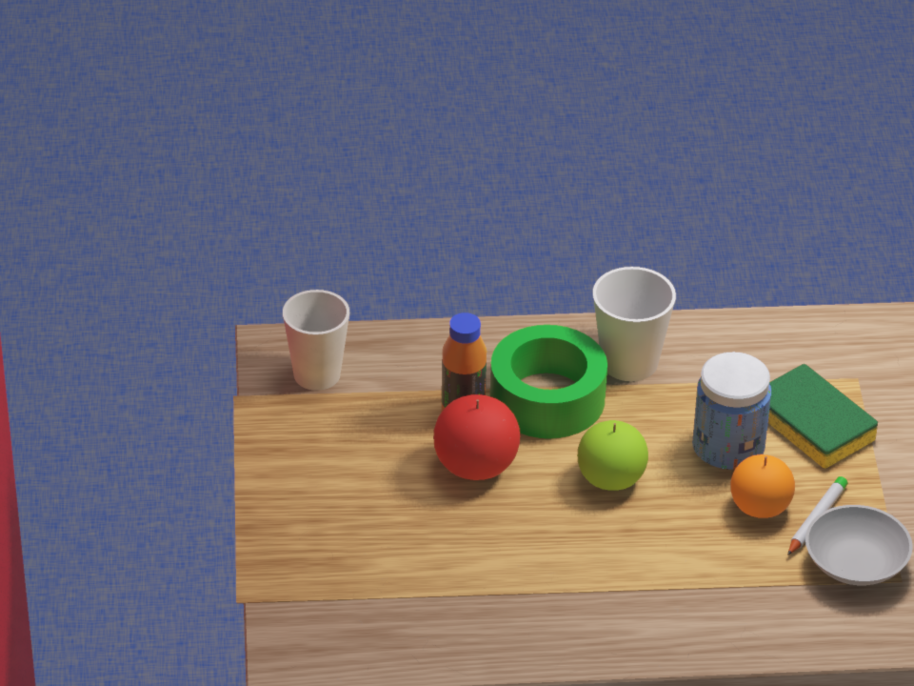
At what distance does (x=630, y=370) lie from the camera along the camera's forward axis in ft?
10.993

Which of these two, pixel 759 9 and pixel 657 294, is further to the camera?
pixel 759 9

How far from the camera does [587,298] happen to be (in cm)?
460.1

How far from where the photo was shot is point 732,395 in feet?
10.511

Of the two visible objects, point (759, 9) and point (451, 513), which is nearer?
point (451, 513)

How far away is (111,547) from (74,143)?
0.821 metres

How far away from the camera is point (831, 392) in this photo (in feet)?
10.886

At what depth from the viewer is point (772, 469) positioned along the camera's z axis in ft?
10.470

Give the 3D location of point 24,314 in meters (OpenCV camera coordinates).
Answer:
(-0.588, -0.038, 4.557)

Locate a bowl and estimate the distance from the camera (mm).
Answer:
(858,544), 3191 mm

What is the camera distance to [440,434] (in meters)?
3.220

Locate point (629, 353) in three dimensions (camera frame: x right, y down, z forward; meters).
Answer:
(0.172, 0.010, 3.331)

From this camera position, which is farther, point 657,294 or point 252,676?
point 657,294

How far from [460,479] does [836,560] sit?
372 millimetres

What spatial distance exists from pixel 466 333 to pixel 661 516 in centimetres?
25.7

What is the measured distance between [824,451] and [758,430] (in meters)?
0.071

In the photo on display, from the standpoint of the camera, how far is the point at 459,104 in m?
4.917

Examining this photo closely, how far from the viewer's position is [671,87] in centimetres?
495.6
